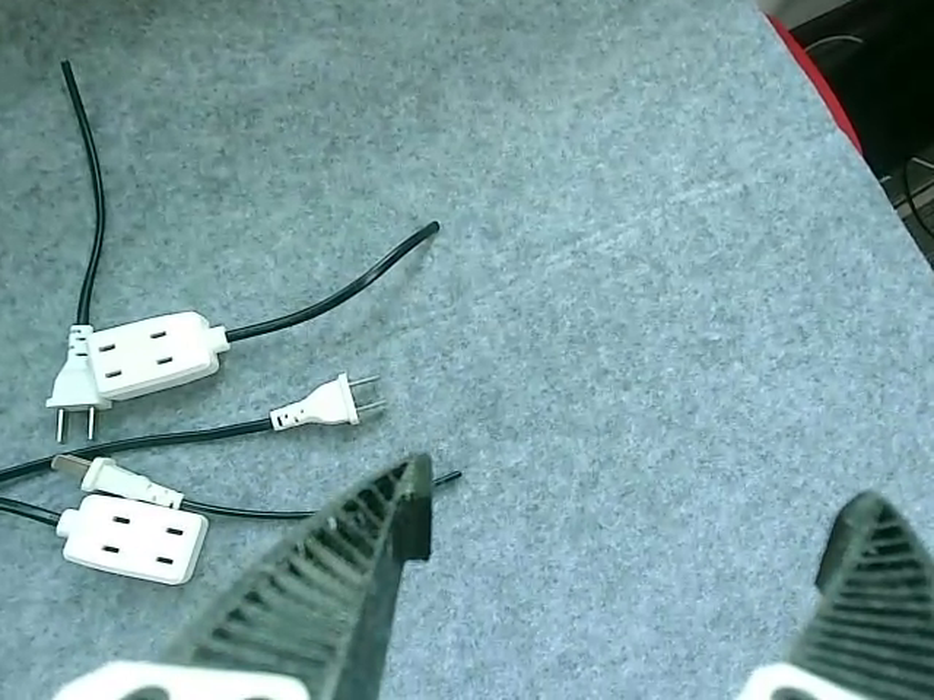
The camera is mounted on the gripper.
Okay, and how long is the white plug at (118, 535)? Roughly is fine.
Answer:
59 mm
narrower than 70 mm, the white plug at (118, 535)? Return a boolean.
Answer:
True
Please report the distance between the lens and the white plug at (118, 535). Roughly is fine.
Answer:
275 mm
